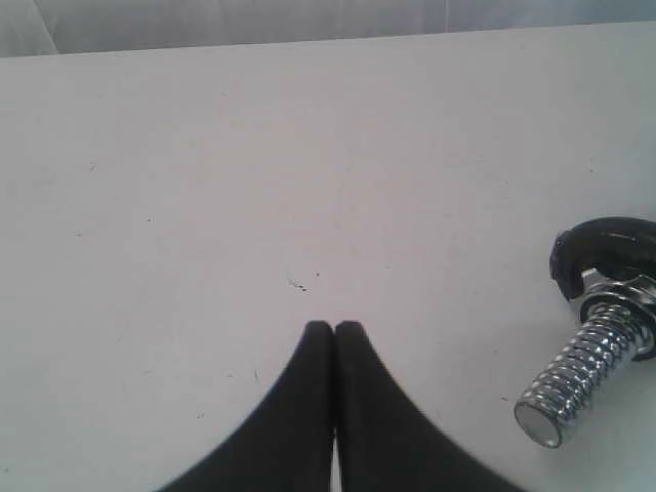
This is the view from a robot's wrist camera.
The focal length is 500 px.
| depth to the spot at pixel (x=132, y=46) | 71.1 centimeters. |
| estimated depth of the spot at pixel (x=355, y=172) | 43.5 centimeters. |
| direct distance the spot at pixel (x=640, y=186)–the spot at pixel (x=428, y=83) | 24.0 centimeters. |
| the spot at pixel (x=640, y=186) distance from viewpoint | 39.4 centimeters. |
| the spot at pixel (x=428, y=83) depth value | 55.2 centimeters. |
